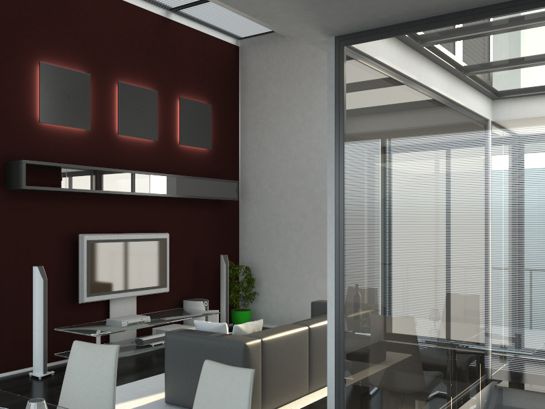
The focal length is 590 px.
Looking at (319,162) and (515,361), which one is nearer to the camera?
(515,361)

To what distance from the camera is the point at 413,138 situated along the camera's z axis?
3191mm

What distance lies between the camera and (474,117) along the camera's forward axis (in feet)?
9.86

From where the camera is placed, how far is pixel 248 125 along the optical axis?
9.58 meters

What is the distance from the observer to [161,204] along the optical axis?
8.22 m

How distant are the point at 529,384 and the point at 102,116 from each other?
6044mm

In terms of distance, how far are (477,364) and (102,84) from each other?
5.95 meters

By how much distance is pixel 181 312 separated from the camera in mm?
7972

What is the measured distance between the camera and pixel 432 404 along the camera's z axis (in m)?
3.08

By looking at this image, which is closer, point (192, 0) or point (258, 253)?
point (192, 0)

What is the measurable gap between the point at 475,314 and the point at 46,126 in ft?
17.8

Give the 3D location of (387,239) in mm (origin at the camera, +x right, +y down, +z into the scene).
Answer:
(632, 196, 3257)

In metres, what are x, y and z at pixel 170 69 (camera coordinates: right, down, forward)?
(-1.43, -1.90, 8.44)

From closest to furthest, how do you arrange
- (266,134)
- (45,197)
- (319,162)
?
(45,197), (319,162), (266,134)

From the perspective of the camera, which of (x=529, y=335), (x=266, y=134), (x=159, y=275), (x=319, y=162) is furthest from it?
(x=266, y=134)

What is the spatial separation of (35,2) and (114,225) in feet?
8.96

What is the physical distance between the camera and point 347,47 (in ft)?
11.3

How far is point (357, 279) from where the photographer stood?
3357mm

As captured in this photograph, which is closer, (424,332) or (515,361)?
(515,361)

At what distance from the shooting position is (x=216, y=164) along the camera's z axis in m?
9.21

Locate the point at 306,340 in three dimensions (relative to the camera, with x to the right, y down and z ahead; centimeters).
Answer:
(31, 126, 547)

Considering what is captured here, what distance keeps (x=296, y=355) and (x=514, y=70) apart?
329 centimetres

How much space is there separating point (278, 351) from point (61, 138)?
12.2ft
